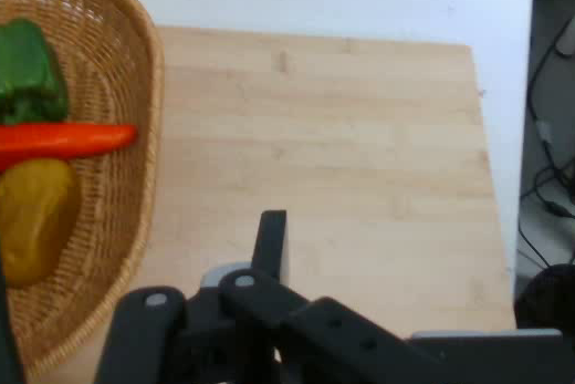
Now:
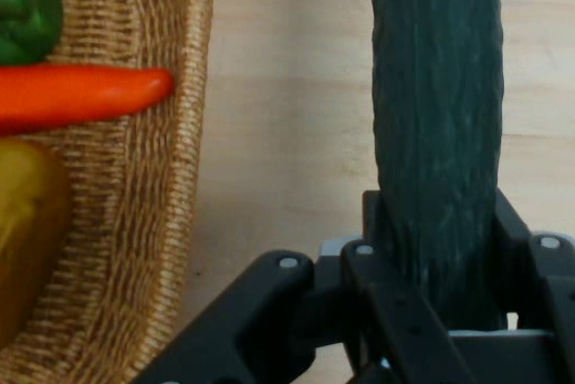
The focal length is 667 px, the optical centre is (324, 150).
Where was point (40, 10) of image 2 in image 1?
[61, 96]
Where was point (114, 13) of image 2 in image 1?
[98, 101]
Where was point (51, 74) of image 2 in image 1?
[67, 130]
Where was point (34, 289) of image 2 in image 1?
[57, 246]
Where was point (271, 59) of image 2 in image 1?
[193, 126]
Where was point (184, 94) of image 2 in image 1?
[151, 131]
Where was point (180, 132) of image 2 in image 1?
[150, 149]
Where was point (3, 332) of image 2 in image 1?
[42, 266]
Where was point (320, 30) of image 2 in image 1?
[221, 111]
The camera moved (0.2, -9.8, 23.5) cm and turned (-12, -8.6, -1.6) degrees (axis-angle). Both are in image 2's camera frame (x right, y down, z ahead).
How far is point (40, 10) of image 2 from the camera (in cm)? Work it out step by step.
In image 1: (61, 96)
Lens distortion: small
Without the rotation = (61, 96) rotated by (12, 8.6, 1.6) degrees = (167, -49)
Disparity in x = 167 - 40 = 127 px
Pixels from centre = 167 - 324 = -157 px
Depth = (focal length * move right - pixels from centre * move ahead) / disparity = (667 * 0.2 - (-157) * 23.5) / 127 = (133.4 - (-3689.5)) / 127 = 3822.9 / 127 = 30.1 cm
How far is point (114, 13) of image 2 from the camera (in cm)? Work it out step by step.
In image 1: (98, 101)
Lens distortion: small
Without the rotation = (98, 101) rotated by (12, 8.6, 1.6) degrees = (202, -44)
Disparity in x = 202 - 114 = 88 px
Pixels from centre = 202 - 324 = -122 px
Depth = (focal length * move right - pixels from centre * move ahead) / disparity = (667 * 0.2 - (-122) * 23.5) / 88 = (133.4 - (-2867)) / 88 = 3000.4 / 88 = 34.1 cm
